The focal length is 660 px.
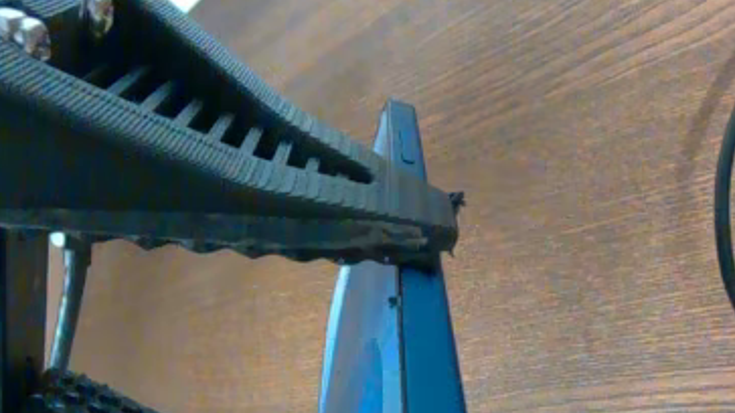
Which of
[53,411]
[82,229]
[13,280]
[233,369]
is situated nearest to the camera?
[82,229]

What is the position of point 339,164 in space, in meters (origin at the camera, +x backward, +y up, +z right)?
(-0.108, 0.006, -0.004)

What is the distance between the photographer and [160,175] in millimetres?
80

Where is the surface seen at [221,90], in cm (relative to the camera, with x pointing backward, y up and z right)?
(-10.9, 1.8, -2.3)

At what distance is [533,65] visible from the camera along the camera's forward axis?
317mm

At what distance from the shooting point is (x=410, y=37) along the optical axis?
400 mm

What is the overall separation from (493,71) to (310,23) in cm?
19.7

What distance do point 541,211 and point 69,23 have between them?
23.7cm

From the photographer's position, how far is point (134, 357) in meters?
0.652

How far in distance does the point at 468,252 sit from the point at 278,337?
0.181 metres

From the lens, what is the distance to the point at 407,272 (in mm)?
101

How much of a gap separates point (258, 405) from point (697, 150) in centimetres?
33.7

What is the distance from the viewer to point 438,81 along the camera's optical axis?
1.219 ft

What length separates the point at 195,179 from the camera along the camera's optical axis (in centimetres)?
8.2

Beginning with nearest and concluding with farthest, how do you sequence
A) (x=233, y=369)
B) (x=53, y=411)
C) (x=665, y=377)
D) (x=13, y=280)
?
1. (x=13, y=280)
2. (x=53, y=411)
3. (x=665, y=377)
4. (x=233, y=369)

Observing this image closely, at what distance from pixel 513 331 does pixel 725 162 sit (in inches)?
4.64

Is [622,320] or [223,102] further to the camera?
[622,320]

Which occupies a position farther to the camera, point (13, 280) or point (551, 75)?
point (551, 75)

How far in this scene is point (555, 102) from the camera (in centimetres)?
30.2

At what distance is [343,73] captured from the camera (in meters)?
0.449

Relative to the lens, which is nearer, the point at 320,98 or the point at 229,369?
the point at 320,98

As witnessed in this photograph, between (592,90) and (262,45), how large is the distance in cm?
32.8

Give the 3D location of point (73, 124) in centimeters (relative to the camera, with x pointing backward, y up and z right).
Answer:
(-7.5, 0.8, -3.1)
